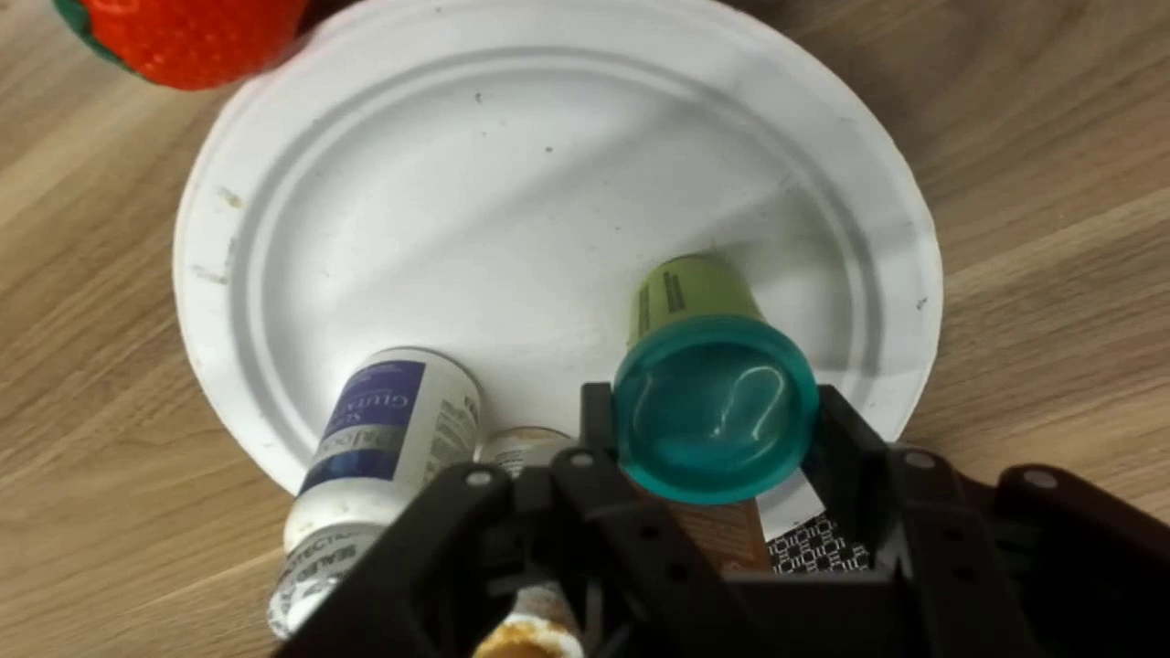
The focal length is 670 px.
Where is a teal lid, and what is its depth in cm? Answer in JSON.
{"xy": [718, 408], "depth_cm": 16.1}
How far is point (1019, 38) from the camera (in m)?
0.161
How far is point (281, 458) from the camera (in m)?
0.224
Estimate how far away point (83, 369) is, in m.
0.231
